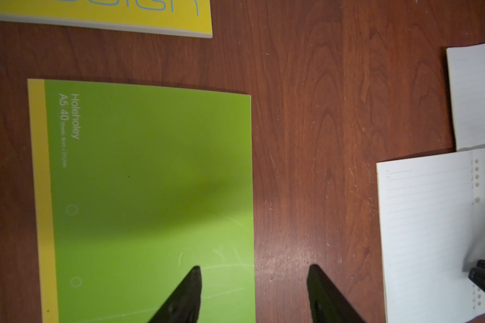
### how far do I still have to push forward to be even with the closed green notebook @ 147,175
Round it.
0.06 meters along the approach axis.

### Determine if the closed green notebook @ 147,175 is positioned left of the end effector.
yep

